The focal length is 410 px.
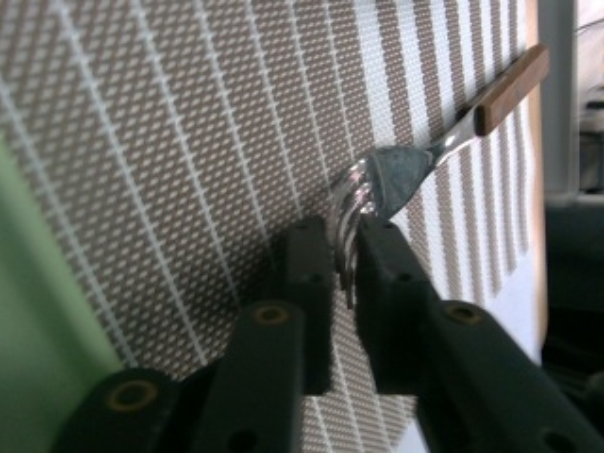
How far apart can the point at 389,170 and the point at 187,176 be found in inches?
2.47

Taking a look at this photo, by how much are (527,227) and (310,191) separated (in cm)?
17.6

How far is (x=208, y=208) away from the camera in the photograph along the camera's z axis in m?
0.084

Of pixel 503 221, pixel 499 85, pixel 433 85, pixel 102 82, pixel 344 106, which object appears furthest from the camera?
pixel 503 221

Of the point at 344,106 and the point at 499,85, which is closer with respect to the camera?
the point at 344,106

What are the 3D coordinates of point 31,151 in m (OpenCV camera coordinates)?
(-0.040, -0.011, 0.060)

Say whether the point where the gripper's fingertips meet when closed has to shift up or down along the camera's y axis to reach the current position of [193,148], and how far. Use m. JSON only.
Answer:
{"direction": "up", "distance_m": 0.022}

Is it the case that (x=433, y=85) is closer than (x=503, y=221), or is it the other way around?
(x=433, y=85)

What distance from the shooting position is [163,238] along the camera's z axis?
7.8cm

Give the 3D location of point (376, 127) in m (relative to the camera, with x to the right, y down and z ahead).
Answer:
(0.022, -0.029, 0.121)

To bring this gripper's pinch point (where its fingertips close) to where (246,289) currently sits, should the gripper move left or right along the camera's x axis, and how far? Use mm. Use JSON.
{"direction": "left", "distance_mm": 21}

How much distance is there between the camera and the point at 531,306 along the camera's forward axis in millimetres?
248

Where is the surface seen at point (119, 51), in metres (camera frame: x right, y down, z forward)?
(-0.030, -0.029, 0.067)

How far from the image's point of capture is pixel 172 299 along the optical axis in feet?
0.266

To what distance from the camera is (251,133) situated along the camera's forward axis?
89 millimetres

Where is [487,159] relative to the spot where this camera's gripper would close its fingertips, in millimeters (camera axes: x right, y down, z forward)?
(73, -36, 68)

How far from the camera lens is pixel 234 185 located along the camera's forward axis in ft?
0.288

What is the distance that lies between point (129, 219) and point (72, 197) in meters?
0.010

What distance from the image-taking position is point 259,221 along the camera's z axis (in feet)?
0.297

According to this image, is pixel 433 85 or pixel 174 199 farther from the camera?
pixel 433 85

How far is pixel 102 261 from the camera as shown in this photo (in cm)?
7.0

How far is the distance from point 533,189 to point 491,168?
63 mm

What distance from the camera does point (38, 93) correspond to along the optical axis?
6.0 centimetres

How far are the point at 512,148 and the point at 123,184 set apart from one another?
18.8 cm

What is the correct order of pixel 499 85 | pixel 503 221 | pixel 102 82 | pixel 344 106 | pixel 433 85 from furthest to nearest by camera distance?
pixel 503 221 > pixel 499 85 > pixel 433 85 > pixel 344 106 > pixel 102 82

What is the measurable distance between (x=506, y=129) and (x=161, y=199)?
172 millimetres

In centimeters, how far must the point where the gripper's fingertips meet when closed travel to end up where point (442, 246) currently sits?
6.3
